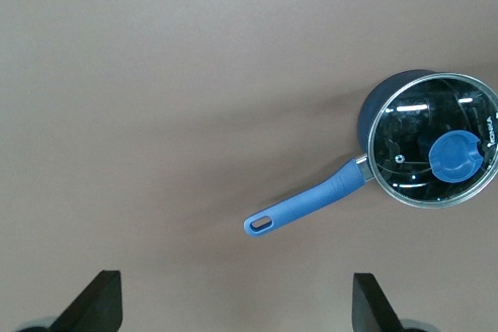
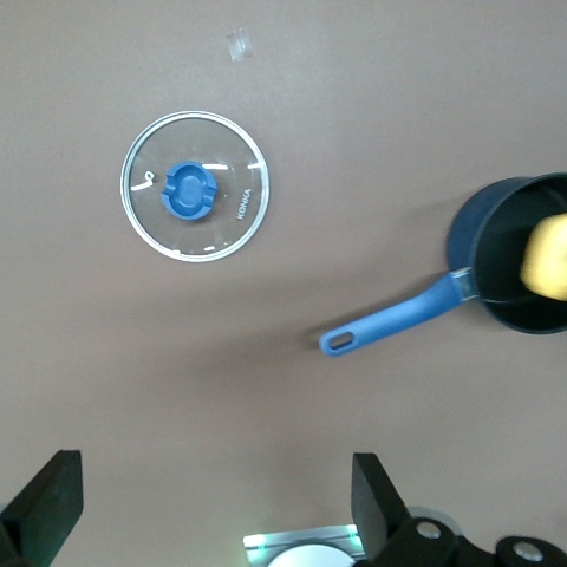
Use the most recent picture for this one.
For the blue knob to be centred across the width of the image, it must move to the right.
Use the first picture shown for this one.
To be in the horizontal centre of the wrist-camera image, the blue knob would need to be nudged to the left.
